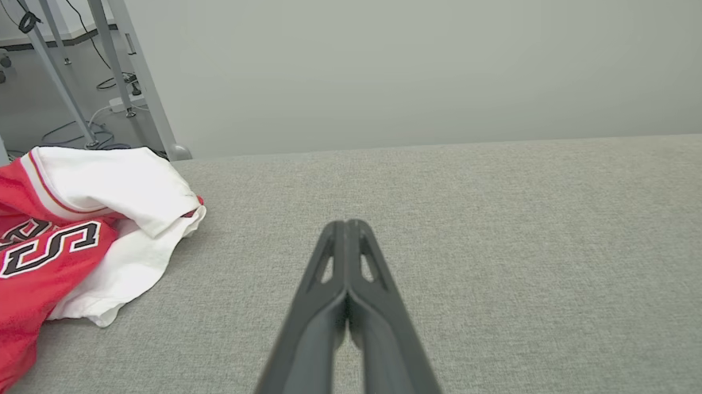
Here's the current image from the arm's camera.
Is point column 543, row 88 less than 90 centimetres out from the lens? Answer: yep
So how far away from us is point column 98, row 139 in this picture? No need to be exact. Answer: Point column 98, row 139 is at a depth of 138 centimetres.
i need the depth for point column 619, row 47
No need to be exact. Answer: The camera is separated from point column 619, row 47 by 58 centimetres.
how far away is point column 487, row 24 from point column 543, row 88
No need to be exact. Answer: The distance separating point column 543, row 88 and point column 487, row 24 is roughly 14 centimetres.
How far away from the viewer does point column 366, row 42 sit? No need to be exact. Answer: Point column 366, row 42 lies at roughly 61 centimetres from the camera.
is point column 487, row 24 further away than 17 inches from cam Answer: yep
